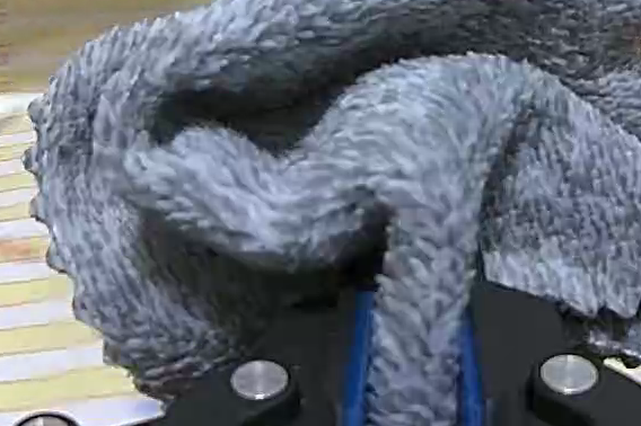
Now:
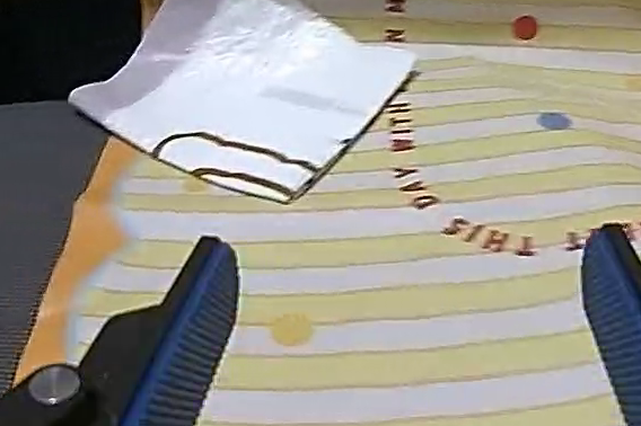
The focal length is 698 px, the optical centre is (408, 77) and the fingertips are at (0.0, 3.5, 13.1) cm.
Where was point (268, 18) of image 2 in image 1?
out of view
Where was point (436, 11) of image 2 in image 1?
[28, 63]
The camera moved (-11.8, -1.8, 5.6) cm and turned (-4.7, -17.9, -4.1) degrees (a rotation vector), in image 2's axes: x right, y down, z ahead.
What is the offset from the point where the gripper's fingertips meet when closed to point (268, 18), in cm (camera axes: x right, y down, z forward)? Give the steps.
Match in image 1: out of view, so can't triangulate
Depth by eye ≈ 36.9 cm
Right of the camera = (x - centre x) · depth / focal length = (268 - 408) · 36.9 / 698 = -7.4 cm
Down from the camera = (y - centre y) · depth / focal length = (18 - 77) · 36.9 / 698 = -3.1 cm
From the fingertips = (right, down, depth) - fingertips = (-7.4, -3.1, 36.9) - (0.0, 3.5, 13.1) = (-7.4, -6.6, 23.8) cm
Between the fingers? no
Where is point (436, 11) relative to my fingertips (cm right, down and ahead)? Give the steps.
Match in image 1: (28, 63)
Lens distortion: too large to triangulate
Depth by eye ≈ 38.0 cm
Right of the camera = (x - centre x) · depth / focal length = (436 - 408) · 38.0 / 698 = 1.5 cm
Down from the camera = (y - centre y) · depth / focal length = (11 - 77) · 38.0 / 698 = -3.6 cm
From the fingertips = (right, down, depth) - fingertips = (1.5, -3.6, 38.0) - (0.0, 3.5, 13.1) = (1.5, -7.1, 24.9) cm
Between the fingers? no
